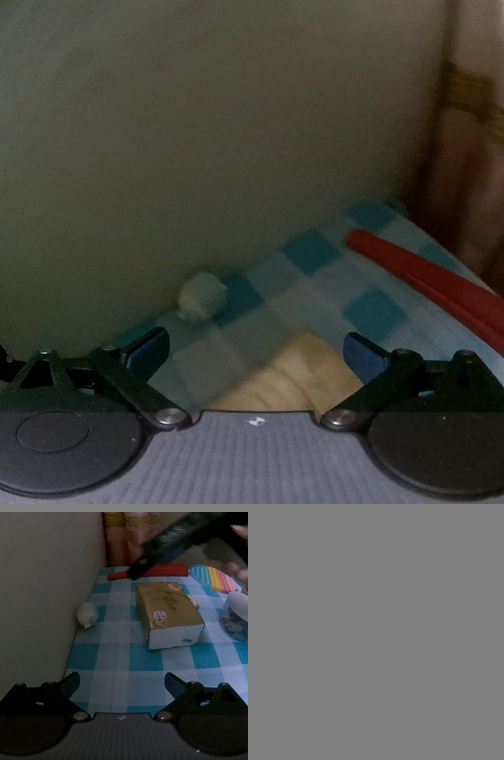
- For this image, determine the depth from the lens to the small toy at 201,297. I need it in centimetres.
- ~26.2 cm
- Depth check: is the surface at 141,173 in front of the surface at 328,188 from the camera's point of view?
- yes
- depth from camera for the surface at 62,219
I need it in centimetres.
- ~17.7 cm
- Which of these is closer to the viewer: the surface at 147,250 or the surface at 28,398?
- the surface at 28,398
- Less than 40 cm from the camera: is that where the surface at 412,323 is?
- yes
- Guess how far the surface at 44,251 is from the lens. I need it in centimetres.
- ~18.0 cm
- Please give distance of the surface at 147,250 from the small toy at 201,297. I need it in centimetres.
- ~6.6 cm
